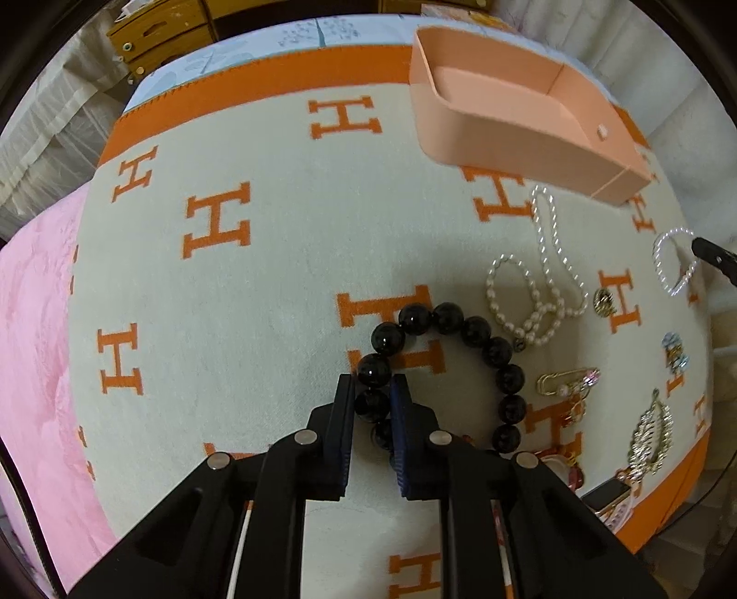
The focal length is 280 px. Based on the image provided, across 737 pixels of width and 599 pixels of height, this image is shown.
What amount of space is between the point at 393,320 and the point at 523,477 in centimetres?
9.4

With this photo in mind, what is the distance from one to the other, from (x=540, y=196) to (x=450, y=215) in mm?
74

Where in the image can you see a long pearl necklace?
(547, 259)

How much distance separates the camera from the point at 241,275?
139mm

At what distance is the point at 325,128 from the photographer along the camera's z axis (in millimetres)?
156

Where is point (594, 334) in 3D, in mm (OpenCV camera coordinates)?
(146, 14, 138)

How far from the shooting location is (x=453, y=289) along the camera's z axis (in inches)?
5.52

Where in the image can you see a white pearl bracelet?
(674,262)

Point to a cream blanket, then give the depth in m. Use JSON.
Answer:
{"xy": [276, 286], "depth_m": 0.138}

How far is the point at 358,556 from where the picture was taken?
115mm

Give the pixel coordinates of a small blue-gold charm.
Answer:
(674,352)

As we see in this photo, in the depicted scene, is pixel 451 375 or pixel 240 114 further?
pixel 240 114

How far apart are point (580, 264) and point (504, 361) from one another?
0.308 feet

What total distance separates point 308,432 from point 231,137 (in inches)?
7.61

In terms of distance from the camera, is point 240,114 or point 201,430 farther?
point 240,114

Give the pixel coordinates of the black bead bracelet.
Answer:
[460,329]

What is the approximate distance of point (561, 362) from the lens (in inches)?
5.33

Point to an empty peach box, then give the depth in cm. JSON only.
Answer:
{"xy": [520, 138], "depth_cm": 11.7}

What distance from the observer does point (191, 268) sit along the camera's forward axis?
5.46 inches

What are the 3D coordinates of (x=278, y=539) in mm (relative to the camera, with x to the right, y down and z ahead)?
(-17, 45, 40)

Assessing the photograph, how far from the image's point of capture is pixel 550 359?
0.444 ft

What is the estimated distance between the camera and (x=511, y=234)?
14.7 cm
